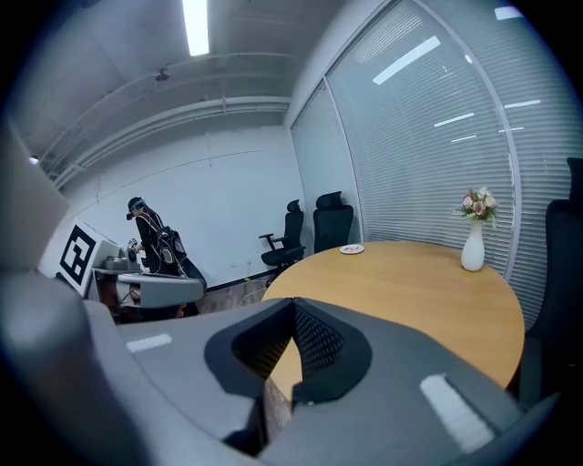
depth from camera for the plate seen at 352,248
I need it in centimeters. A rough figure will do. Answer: 83 centimeters.
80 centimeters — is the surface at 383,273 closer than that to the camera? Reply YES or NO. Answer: YES.
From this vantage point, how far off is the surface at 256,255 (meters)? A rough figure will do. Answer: 2.19 meters.
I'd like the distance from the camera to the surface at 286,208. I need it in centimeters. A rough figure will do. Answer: 225 centimeters.
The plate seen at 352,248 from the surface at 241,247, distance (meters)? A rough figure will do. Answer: 1.76 meters.
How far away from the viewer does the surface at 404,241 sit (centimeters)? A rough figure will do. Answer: 76 centimeters.
